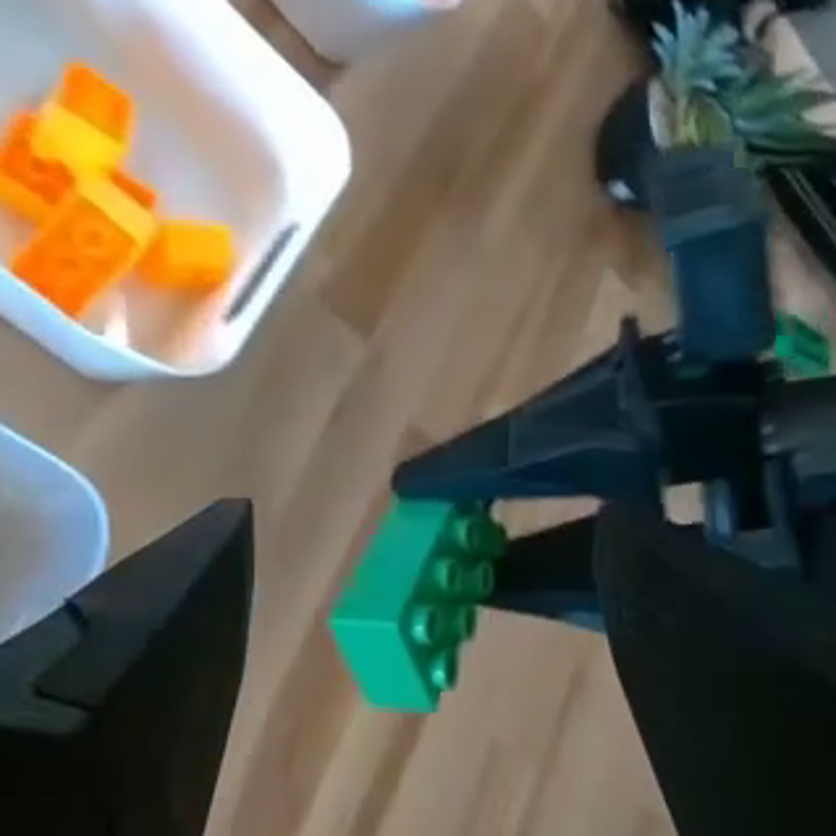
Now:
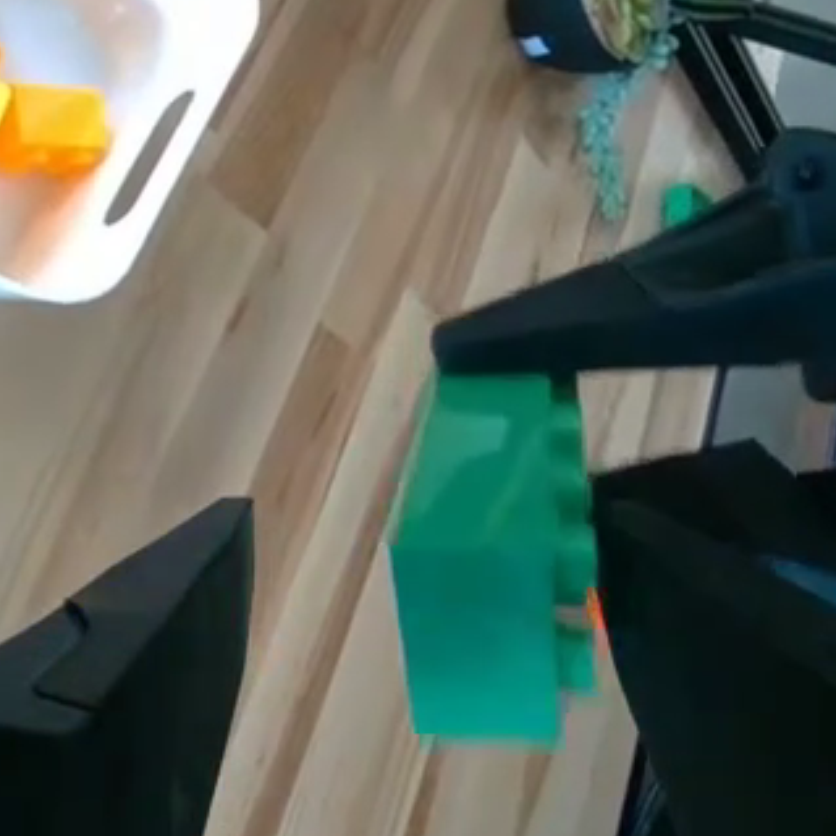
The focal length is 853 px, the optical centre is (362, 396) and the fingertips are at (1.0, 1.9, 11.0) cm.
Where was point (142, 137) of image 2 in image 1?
[255, 258]
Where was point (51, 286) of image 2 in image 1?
[179, 364]
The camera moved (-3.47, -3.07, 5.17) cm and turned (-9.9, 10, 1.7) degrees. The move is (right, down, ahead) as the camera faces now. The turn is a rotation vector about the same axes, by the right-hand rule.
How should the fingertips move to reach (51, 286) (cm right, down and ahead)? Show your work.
In image 1: (179, 364)
Lens distortion: small
Corrected for the turn = (179, 364) rotated by (9.9, -10, -1.7) degrees = (6, 216)
Shift in y = 216 − 286 = -70 px
Pixels from centre = 216 − 396 = -180 px
Depth = (focal length × move down − pixels from centre × move ahead) ÷ shift = (853 × (-3.07) − (-180) × 5.17) ÷ (-70) = (-2618.71 − (-930.6)) ÷ (-70) = -1688.11 ÷ (-70) = 24.1 cm
Right of the camera = (x − centre x) × depth ÷ focal length = (51 − 362) × 24.1 ÷ 853 = -8.8 cm
Down from the camera = (y − centre y) × depth ÷ focal length = (286 − 396) × 24.1 ÷ 853 = -3.1 cm
Offset = (right, down, depth) − fingertips = (-8.8, -3.1, 24.1) − (1.0, 1.9, 11.0) = (-9.8, -5.0, 13.1) cm
Between the fingers? no
